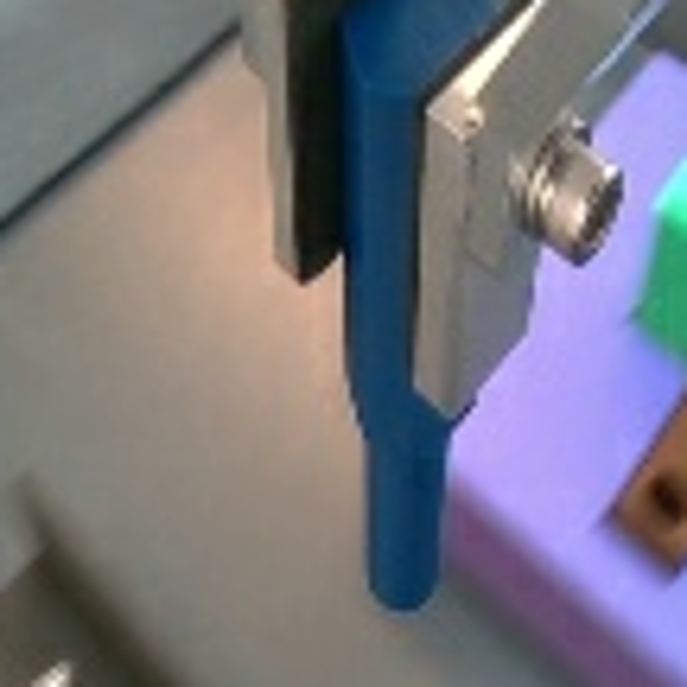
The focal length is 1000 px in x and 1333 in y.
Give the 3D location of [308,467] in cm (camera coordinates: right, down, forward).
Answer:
(-1.6, 4.5, 46.9)

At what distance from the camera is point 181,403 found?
0.490 meters

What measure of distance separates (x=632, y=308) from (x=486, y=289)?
32.8 centimetres

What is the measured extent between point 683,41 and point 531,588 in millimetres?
318

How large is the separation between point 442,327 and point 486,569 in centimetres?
29.9

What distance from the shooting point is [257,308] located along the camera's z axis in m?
0.520

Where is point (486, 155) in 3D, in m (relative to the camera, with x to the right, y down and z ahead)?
(0.016, -0.016, 0.115)

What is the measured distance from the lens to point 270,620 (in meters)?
0.429

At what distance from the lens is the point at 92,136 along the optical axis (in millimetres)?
580

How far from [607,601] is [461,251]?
27.3cm

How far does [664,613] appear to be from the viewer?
367 mm

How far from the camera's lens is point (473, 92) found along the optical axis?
11.7cm

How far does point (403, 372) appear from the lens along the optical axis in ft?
0.489

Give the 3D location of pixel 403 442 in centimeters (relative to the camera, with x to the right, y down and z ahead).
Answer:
(1.0, 1.2, 16.1)

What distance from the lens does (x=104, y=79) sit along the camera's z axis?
0.586 metres

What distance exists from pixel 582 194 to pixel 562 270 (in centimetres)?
34.9

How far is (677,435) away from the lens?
394 millimetres

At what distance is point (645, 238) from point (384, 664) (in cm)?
19.0
